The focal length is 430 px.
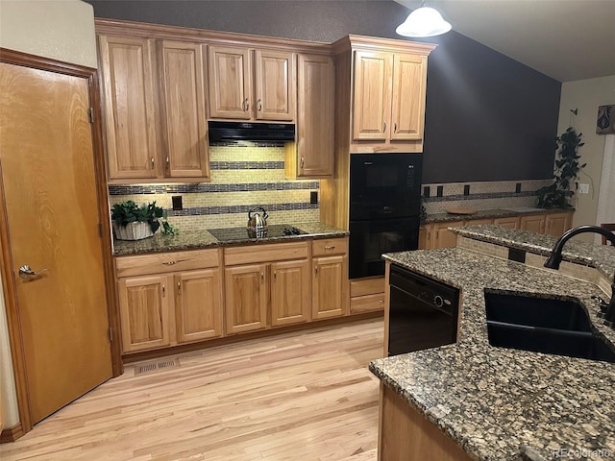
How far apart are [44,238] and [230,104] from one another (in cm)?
168

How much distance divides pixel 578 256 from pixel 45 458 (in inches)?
115

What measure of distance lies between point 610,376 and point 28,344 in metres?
2.75

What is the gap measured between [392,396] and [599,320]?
888 millimetres

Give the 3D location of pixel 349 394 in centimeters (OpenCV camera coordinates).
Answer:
(28, 108, 281)

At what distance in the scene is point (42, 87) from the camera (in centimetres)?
243

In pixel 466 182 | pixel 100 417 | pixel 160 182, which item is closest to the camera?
pixel 100 417

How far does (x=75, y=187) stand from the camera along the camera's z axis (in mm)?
2652

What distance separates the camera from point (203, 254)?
3.29 metres

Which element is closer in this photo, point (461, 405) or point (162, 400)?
point (461, 405)

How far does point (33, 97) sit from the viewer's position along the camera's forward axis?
2389 millimetres

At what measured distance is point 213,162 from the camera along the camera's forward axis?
3754 millimetres

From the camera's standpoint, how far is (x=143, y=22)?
3.26 meters

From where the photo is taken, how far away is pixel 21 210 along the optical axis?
236 centimetres

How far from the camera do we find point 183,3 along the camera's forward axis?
136 inches

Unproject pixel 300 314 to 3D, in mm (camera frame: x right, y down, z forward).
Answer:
(-63, 732, 3715)

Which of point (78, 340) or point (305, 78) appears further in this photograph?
point (305, 78)

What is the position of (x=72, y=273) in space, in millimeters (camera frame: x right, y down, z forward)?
(-1473, 268, 2676)

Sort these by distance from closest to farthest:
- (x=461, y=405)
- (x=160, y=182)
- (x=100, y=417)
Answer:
1. (x=461, y=405)
2. (x=100, y=417)
3. (x=160, y=182)

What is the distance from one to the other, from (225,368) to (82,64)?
2.26 meters

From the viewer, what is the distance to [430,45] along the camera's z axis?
151 inches

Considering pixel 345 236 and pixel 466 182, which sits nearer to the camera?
pixel 345 236

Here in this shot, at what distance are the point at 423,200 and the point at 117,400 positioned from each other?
3506mm
